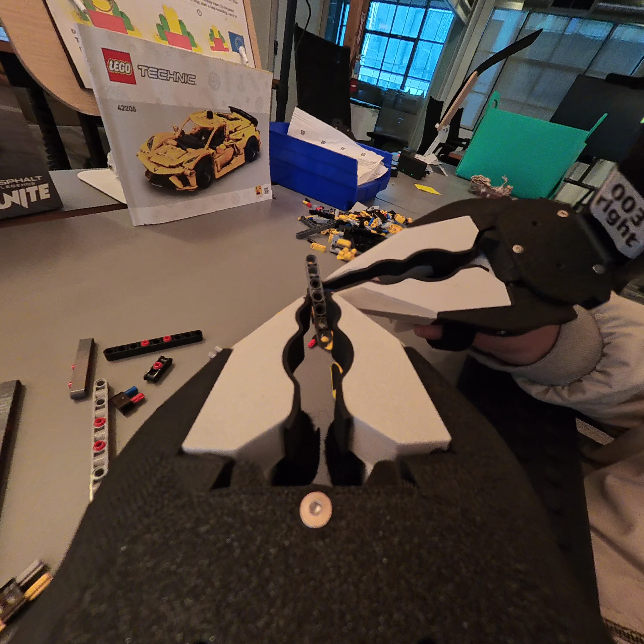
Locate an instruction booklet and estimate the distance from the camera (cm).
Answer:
[195,139], 37.9 cm

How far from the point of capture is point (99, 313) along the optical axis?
0.246m

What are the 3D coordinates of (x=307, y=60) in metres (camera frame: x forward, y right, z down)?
(1.195, -0.065, -1.155)

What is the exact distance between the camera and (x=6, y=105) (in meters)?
0.284

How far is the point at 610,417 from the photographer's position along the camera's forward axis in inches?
9.69

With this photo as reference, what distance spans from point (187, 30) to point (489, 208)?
487 millimetres

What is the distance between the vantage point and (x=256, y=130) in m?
0.463

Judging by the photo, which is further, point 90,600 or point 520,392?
point 520,392

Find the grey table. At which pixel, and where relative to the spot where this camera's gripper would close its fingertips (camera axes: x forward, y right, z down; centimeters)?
(174, 271), offset (16.1, -17.1, -4.4)

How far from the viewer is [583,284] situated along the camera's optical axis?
14.5cm

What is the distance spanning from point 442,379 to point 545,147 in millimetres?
1454

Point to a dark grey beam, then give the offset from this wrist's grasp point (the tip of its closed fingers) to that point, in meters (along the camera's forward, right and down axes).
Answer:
[314, 282], offset (0.000, -0.004, -0.008)

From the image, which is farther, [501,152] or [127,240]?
[501,152]

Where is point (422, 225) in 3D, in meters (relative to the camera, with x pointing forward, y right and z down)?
(0.168, 0.063, -0.060)

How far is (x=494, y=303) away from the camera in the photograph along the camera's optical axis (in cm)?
14.7

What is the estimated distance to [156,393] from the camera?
0.660ft

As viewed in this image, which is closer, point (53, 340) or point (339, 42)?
point (53, 340)

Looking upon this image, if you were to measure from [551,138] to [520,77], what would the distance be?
232.54 inches

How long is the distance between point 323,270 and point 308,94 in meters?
1.306

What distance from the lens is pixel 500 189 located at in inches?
42.80
